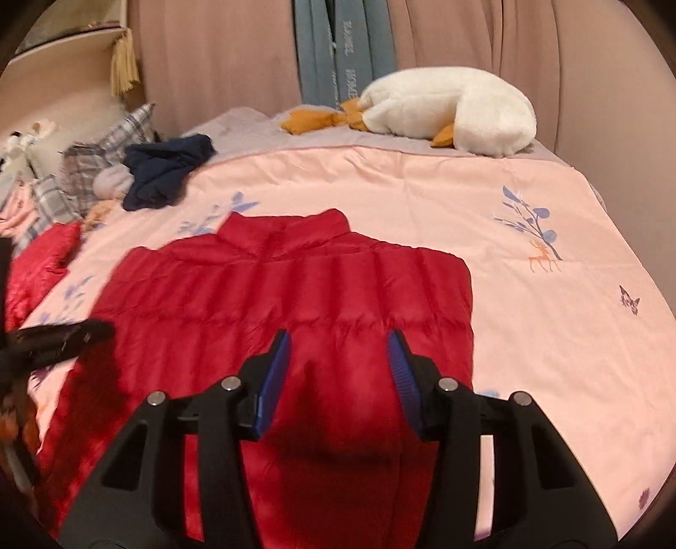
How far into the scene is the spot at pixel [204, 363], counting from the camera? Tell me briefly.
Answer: Maybe 15.5 centimeters.
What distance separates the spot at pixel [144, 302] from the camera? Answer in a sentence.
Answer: I'd estimate 20.1 centimeters.
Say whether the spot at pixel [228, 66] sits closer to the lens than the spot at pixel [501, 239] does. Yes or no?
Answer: No
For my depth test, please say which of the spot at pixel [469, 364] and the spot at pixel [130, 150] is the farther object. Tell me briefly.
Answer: Farther: the spot at pixel [130, 150]
